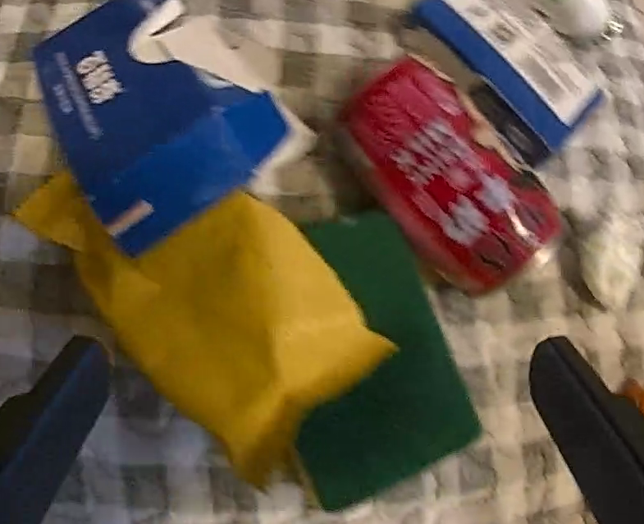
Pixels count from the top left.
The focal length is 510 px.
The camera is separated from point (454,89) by 0.165 m.
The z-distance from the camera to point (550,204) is 0.166 m.
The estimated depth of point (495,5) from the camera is 0.203 m.
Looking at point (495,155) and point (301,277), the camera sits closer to point (301,277).
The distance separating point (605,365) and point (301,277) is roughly 0.155 m.
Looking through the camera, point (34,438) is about 0.074 m away.
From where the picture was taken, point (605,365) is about 0.201 m away.
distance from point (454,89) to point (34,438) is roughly 0.161 m
